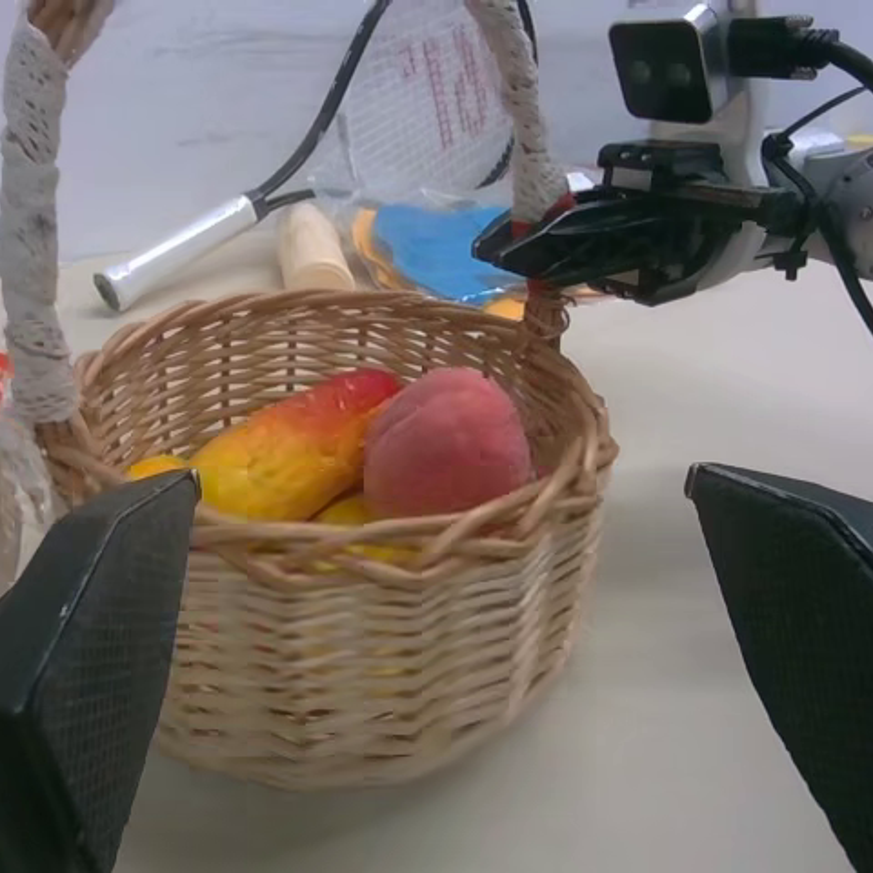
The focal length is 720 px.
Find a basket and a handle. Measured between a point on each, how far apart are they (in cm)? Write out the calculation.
Basket: pixel (337, 668), depth ≈ 21.2 cm
Handle: pixel (131, 280), depth ≈ 58.4 cm
Gap across the image ≈ 26.7 cm
Depth gap = 58.4 - 21.2 = 37.2 cm
Distance = √(gap across the image² + depth gap²) = √(26.7² + 37.2²) = 45.8 cm
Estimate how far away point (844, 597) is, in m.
0.069
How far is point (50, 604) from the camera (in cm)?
6.4
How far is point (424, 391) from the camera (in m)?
0.265
